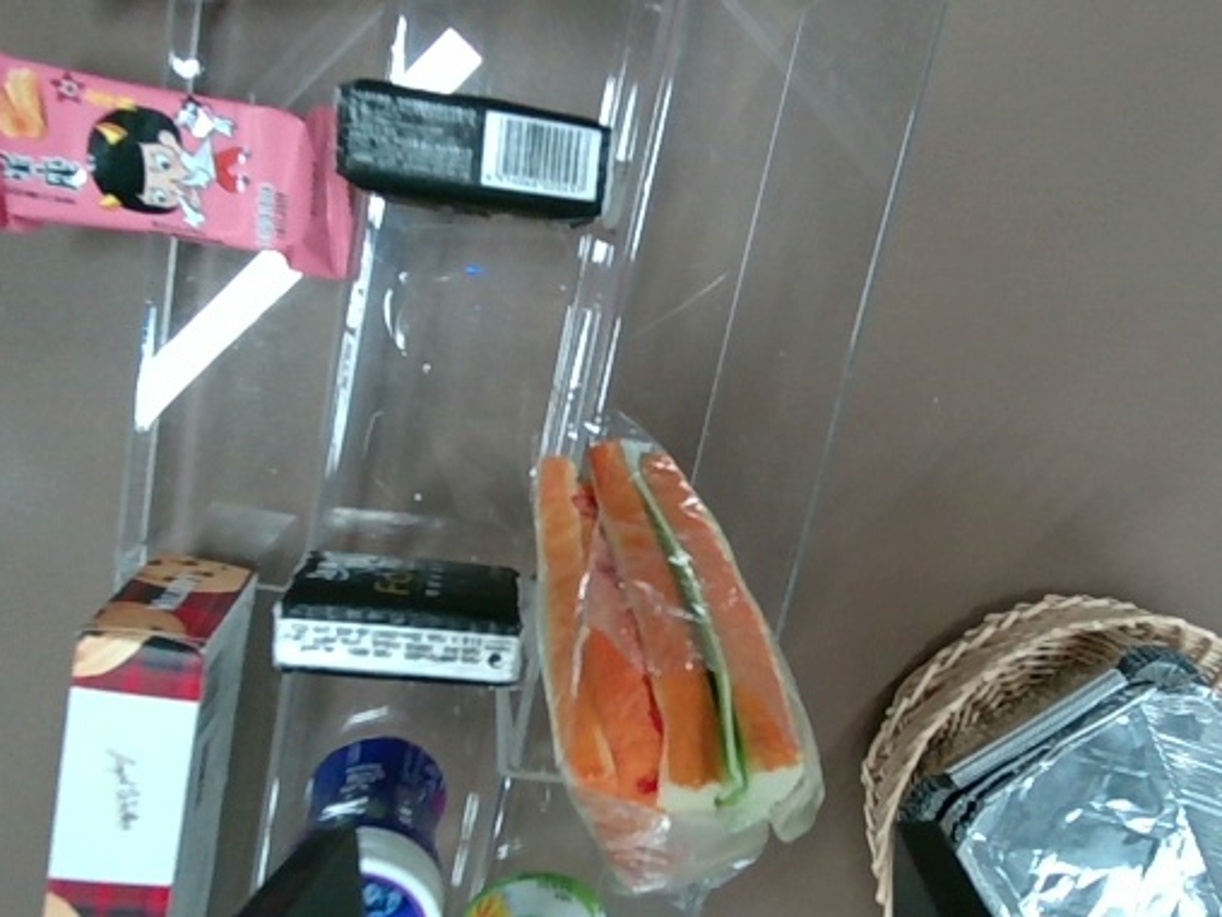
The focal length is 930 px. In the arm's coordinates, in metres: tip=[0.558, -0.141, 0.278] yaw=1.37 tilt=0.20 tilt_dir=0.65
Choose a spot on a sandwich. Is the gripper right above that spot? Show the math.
Sandwich: pixel (662, 643)
Spot straight below the gripper: (614, 696)
Gap right in the image ≈ 0.012 m
Gap up in the image ≈ 0.007 m
Image right, in the arm's axes = (cos(yaw), sin(yaw)) = (cos(1.37), sin(1.37)) = (0.199, 0.980)
Image up, in the arm's axes = (-sin(yaw), cos(yaw)) = (-0.980, 0.199)
Move = gap right · image right + gap up · image up = 0.012 · (0.199, 0.980) + 0.007 · (-0.980, 0.199) = (-0.004, 0.013) m
Goal = tip + move = (0.558, -0.141) + (-0.004, 0.013) = (0.554, -0.128) m
Length of the move = √((-0.004)² + 0.013²) = 0.014 m
Lined up (within 0.02 m)? 0.014 < 0.02, so yes
